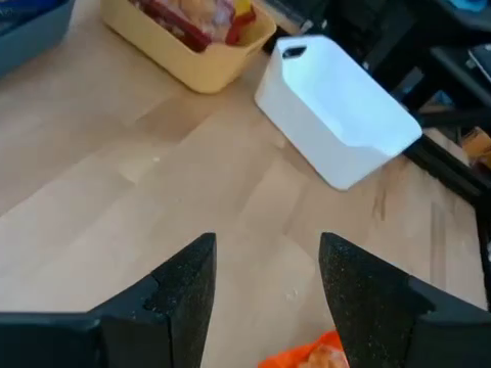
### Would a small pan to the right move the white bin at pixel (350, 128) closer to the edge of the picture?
no

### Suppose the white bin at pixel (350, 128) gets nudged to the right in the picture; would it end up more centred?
no

